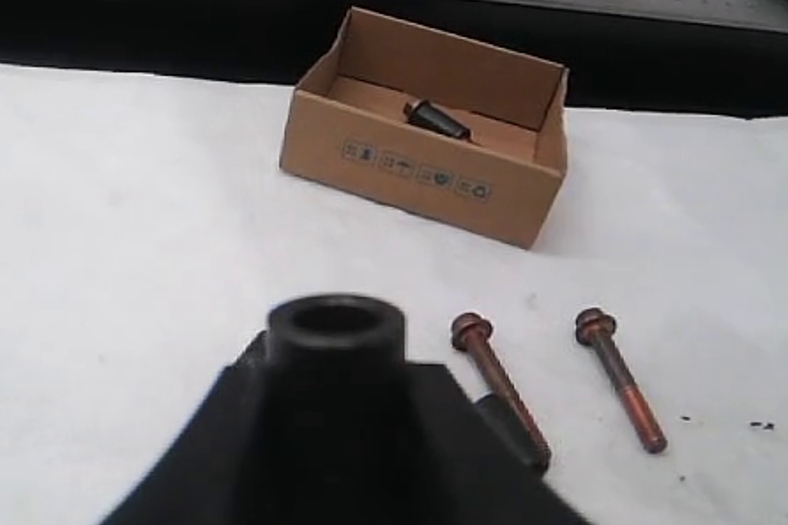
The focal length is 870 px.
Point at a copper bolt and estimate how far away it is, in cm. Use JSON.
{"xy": [596, 326], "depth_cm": 41.0}
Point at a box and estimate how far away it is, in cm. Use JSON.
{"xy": [493, 184], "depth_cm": 46.2}
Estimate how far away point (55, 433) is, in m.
0.314
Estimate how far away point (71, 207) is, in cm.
42.7
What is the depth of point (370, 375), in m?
0.102
